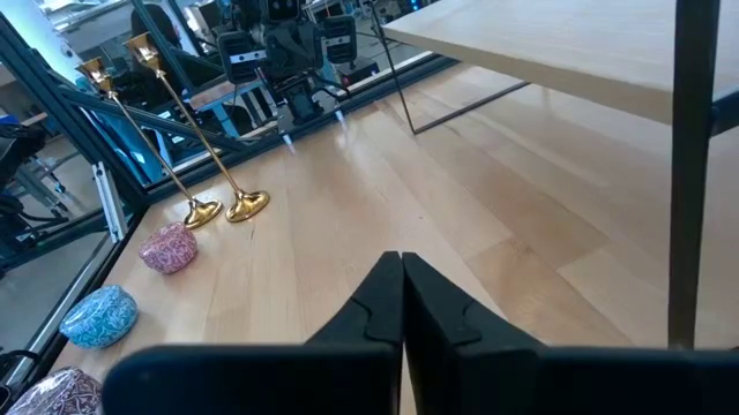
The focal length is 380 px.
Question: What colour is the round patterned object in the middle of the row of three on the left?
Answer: It is light blue with a pale pattern.

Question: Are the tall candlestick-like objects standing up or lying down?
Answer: They are standing upright on the wooden surface.

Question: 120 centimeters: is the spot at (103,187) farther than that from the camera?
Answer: No

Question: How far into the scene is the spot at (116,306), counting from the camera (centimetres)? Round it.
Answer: 38

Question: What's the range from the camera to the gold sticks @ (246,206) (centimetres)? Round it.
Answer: 52

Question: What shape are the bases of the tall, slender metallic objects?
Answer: Their bases are round and flare outwards.

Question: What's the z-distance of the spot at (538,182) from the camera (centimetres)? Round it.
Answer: 34

